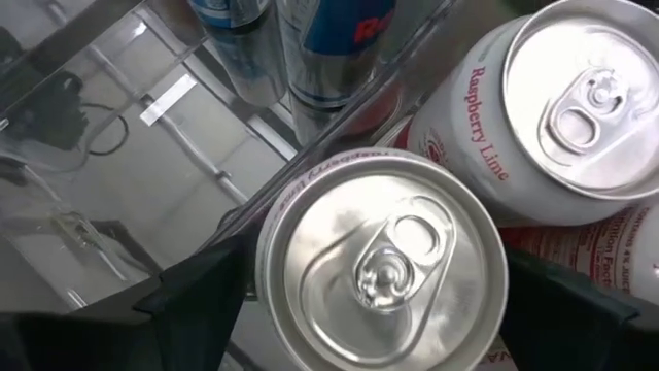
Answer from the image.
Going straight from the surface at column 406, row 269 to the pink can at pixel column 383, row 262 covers 0.5 centimeters.
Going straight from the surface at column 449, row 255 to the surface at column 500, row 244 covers 1.2 centimeters.
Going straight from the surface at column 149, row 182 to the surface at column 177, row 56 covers 8.4 centimeters.
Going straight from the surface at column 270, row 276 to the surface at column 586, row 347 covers 6.6 centimeters.
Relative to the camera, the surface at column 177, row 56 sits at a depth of 21.5 centimeters.
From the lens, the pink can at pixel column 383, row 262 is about 7.6 centimeters away.
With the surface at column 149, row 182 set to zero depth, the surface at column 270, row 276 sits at -12.6 centimeters.
